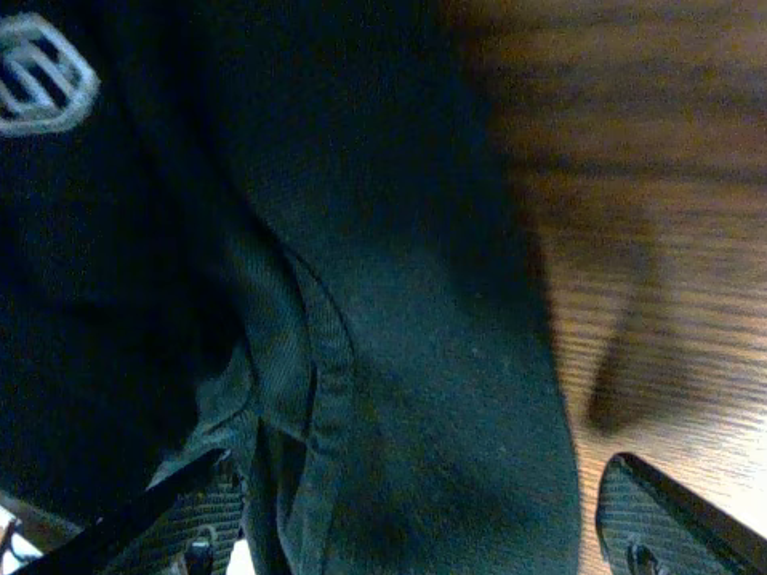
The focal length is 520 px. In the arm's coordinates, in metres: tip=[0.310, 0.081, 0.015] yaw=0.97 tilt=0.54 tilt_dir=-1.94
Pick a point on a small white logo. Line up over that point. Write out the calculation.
Small white logo: at (34, 82)
Spot straight below the gripper: (455, 426)
Error right in the picture ≈ -0.060 m
Error up in the picture ≈ 0.064 m
Picture right, in the arm's axes = (cos(yaw), sin(yaw)) = (cos(0.97), sin(0.97)) = (0.565, 0.825)
Picture up, in the arm's axes = (-sin(yaw), cos(yaw)) = (-0.825, 0.565)
Move = error right × picture right + error up × picture up = -0.060 × (0.565, 0.825) + 0.064 × (-0.825, 0.565) = (-0.087, -0.013) m
New position = tip + move = (0.310, 0.081) + (-0.087, -0.013) = (0.223, 0.068) m
Distance to move = √((-0.087)² + (-0.013)²) = 0.088 m
Lined up already (within 0.02 m)? 0.088 ≥ 0.02, so no
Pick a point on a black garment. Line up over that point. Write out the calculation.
Black garment: at (220, 273)
Spot straight below the gripper: (455, 426)
Error right in the picture ≈ -0.049 m
Error up in the picture ≈ 0.027 m
Picture right, in the arm's axes = (cos(yaw), sin(yaw)) = (cos(0.97), sin(0.97)) = (0.565, 0.825)
Picture up, in the arm's axes = (-sin(yaw), cos(yaw)) = (-0.825, 0.565)
Move = error right × picture right + error up × picture up = -0.049 × (0.565, 0.825) + 0.027 × (-0.825, 0.565) = (-0.050, -0.025) m
New position = tip + move = (0.310, 0.081) + (-0.050, -0.025) = (0.260, 0.056) m
Distance to move = √((-0.050)² + (-0.025)²) = 0.056 m
Lined up already (within 0.02 m)? 0.056 ≥ 0.02, so no
